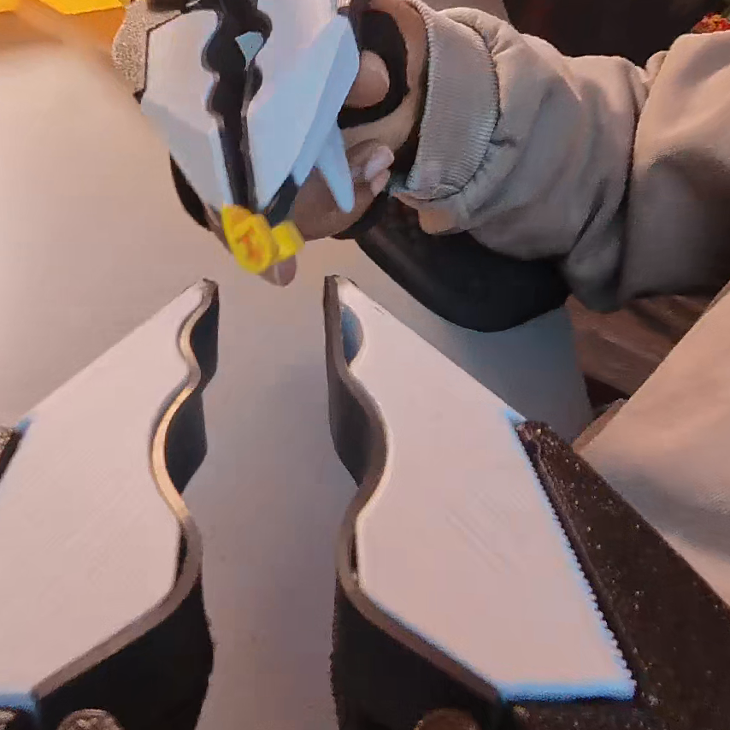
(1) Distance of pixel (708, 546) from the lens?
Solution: Pixel (708, 546) has a depth from the camera of 10.3 inches.
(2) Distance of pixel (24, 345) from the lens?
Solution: Pixel (24, 345) has a depth from the camera of 9.7 inches.
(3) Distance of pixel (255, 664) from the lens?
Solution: Pixel (255, 664) has a depth from the camera of 8.0 inches.
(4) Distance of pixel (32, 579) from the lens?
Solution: Pixel (32, 579) has a depth from the camera of 2.8 inches.
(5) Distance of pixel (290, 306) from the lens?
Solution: Pixel (290, 306) has a depth from the camera of 13.9 inches.
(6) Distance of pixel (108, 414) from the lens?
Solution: Pixel (108, 414) has a depth from the camera of 3.7 inches.
